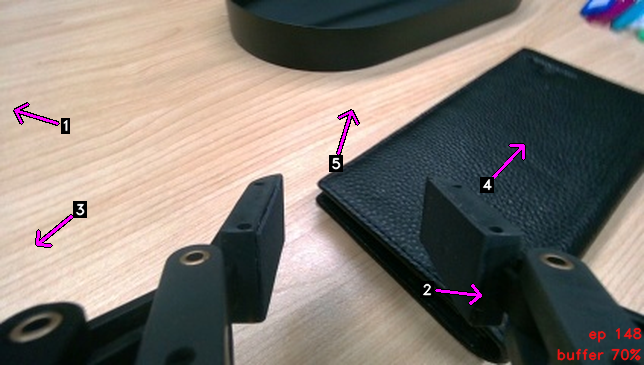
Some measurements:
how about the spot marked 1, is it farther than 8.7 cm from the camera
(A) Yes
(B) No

A

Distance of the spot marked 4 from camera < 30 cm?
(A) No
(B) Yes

B

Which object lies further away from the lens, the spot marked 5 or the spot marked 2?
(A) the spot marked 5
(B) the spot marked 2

A

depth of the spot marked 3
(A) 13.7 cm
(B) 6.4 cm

A

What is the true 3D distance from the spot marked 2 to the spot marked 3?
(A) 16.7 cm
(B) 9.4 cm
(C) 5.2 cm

A

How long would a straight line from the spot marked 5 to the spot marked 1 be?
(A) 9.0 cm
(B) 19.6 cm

B

